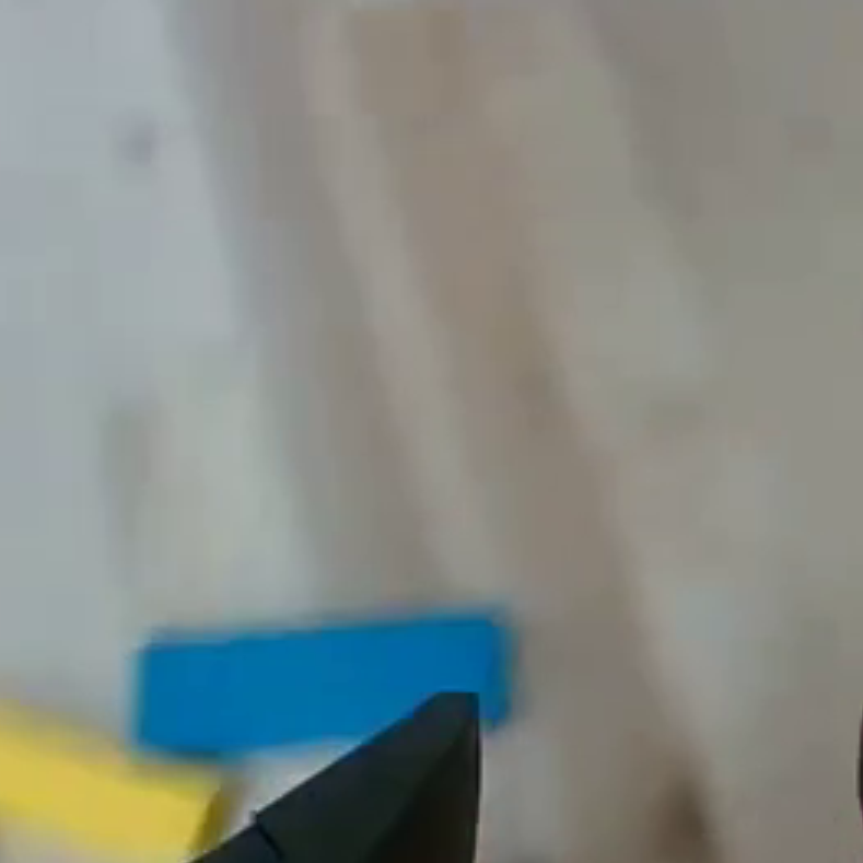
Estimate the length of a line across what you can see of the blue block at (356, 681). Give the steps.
Physical size: about 9.1 cm
Edges: (139, 700), (509, 669)
Apparent size = sqrt((509 - 139)^2 + (700 - 669)^2) = 371 px
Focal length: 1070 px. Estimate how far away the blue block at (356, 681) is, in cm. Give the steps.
Distance from the camera = focal length * physical size / apparent size = 1070 * 9.1 / 371 = 26.2 cm
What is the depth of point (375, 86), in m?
0.32
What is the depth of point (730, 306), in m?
0.30
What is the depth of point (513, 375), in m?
0.29
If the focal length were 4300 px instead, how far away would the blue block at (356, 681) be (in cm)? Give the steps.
Distance from the camera = focal length * physical size / apparent size = 4300 * 9.1 / 371 = 105.5 cm
